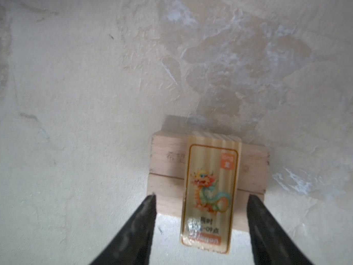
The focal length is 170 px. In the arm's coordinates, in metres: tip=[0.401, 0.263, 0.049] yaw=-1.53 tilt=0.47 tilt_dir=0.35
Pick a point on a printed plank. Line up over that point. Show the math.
Printed plank: at (209, 191)
Where the gripper would land: (200, 205)
Gap right in the picture ≈ 0.004 m
Gap up in the picture ≈ 0.008 m
Picture right, in the arm's axes = (cos(yaw), sin(yaw)) = (cos(-1.53), sin(-1.53)) = (0.041, -0.999)
Picture up, in the arm's axes = (-sin(yaw), cos(yaw)) = (0.999, 0.041)
Move = gap right * picture right + gap up * picture up = 0.004 * (0.041, -0.999) + 0.008 * (0.999, 0.041) = (0.008, -0.004) m
Goal = tip + move = (0.401, 0.263) + (0.008, -0.004) = (0.409, 0.259) m
Distance to move = sqrt(0.008^2 + (-0.004)^2) = 0.009 m
Lined up before moving (within 0.02 m)? 0.009 < 0.02, so yes
